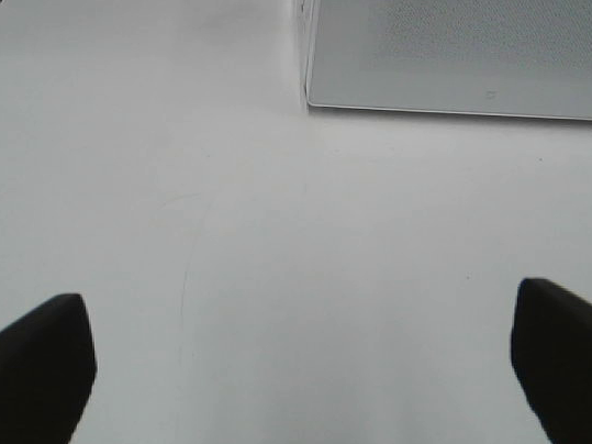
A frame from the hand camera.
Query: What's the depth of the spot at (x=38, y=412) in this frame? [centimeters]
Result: 10
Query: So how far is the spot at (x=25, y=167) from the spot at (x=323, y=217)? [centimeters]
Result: 26
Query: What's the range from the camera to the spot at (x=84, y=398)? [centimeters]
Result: 12
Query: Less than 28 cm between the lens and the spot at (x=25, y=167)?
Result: No
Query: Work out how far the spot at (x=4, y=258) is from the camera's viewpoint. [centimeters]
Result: 41
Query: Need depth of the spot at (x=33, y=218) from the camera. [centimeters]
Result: 43
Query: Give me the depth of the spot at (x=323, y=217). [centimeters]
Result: 45
